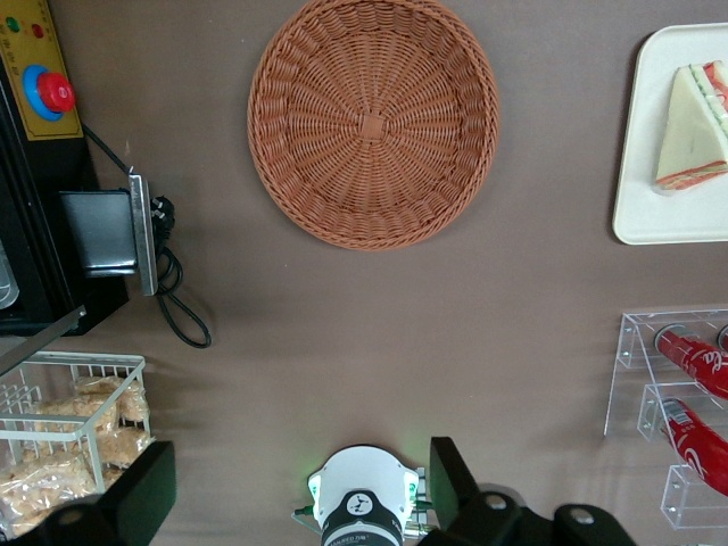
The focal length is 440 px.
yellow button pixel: not visible
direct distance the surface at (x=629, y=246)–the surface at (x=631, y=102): 18.9 cm
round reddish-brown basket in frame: yes
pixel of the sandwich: (x=692, y=113)
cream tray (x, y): (x=681, y=216)
